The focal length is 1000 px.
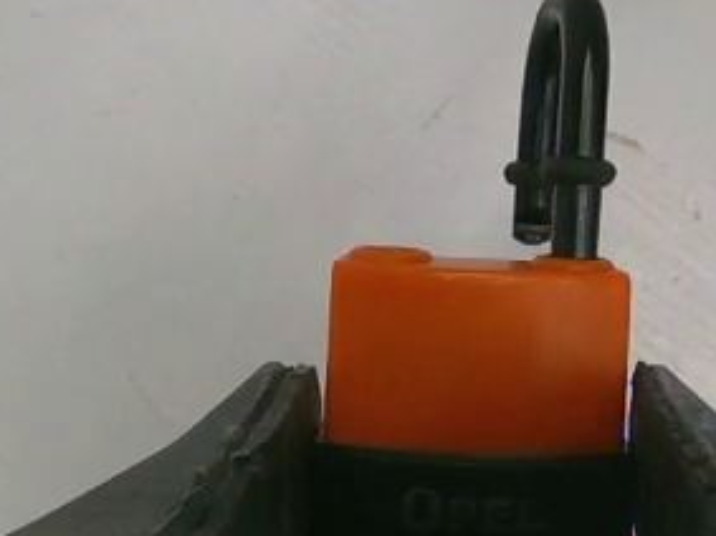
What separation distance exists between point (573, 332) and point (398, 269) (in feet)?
0.081

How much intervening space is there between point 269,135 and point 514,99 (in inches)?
2.35

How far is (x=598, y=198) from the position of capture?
0.459 ft

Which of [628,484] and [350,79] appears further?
[350,79]

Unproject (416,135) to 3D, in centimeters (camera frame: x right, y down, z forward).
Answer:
(1.4, -3.1, 23.5)

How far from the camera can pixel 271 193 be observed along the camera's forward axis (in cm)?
24.1

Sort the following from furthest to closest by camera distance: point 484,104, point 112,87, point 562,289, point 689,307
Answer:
point 112,87 > point 484,104 > point 689,307 > point 562,289

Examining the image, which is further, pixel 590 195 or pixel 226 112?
pixel 226 112

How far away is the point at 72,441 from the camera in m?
0.238

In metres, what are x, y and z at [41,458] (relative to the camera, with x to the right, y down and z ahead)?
(-0.073, 0.044, 0.239)

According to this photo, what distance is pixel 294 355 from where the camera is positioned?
230mm

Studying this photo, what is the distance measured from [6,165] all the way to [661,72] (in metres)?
0.163

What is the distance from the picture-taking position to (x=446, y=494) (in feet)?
0.428

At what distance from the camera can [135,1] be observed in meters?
0.262

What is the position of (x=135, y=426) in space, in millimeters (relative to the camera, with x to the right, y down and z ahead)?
(-51, 36, 235)

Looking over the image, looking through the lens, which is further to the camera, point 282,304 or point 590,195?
point 282,304

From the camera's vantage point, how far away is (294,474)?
0.120 metres

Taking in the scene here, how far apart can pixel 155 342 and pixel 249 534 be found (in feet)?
0.474

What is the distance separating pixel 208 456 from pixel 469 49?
0.508ft

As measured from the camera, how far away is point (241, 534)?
0.315ft

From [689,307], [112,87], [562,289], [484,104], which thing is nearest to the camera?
[562,289]

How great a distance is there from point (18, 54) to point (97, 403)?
3.72 inches

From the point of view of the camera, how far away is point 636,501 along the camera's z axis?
0.130 m
